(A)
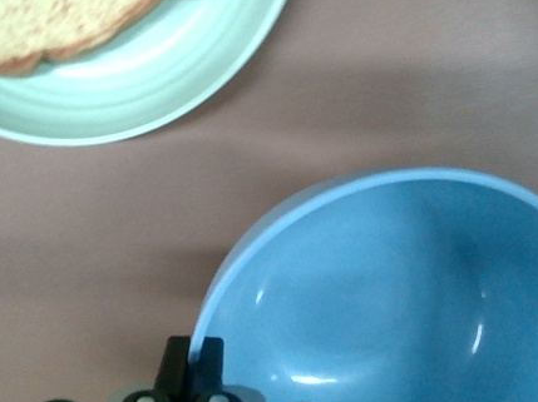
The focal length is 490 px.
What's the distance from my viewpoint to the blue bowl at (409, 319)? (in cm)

19.9 centimeters

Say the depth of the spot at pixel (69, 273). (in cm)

24.4 centimeters

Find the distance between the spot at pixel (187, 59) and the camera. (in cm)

21.4 centimeters

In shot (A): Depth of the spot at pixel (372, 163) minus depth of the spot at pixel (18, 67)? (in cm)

4.5 centimeters

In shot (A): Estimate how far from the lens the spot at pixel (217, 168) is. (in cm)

23.7 centimeters

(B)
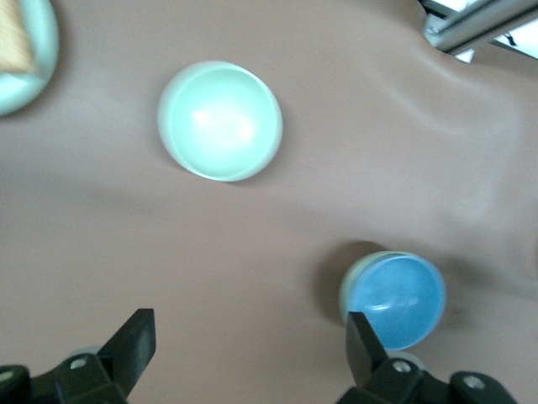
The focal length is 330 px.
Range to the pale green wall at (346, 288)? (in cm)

43.9 centimeters

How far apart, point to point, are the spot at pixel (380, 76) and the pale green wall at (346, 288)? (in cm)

29.5 centimeters

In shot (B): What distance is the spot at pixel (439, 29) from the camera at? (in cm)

43.3 centimeters

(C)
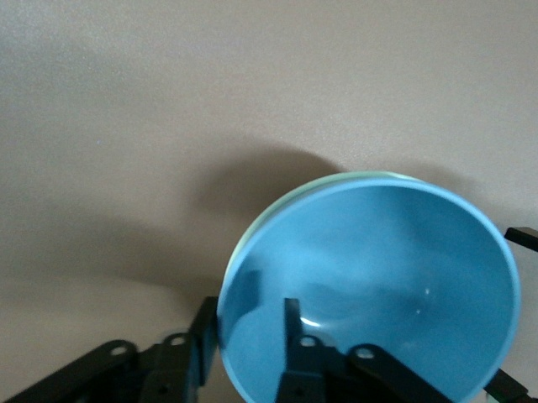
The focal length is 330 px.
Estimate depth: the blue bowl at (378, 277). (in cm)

20.0 centimeters

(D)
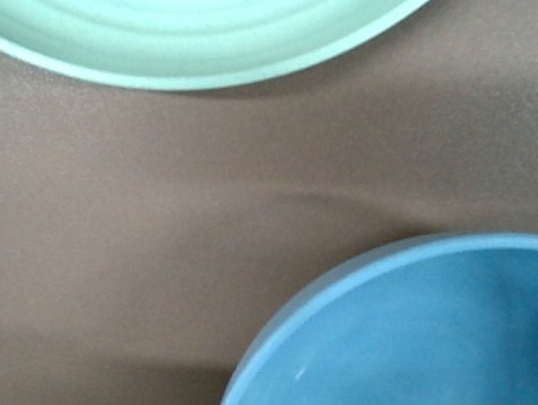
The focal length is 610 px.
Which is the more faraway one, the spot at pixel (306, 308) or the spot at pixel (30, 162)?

The spot at pixel (30, 162)

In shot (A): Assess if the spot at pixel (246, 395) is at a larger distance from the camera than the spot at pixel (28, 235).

No

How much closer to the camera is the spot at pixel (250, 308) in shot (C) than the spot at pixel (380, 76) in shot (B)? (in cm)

27.6 centimeters

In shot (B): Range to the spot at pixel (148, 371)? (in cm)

45.8 centimeters

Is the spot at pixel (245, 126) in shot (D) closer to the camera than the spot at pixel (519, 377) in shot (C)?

Yes

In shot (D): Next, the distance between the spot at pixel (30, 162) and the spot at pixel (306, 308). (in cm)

9.9 centimeters

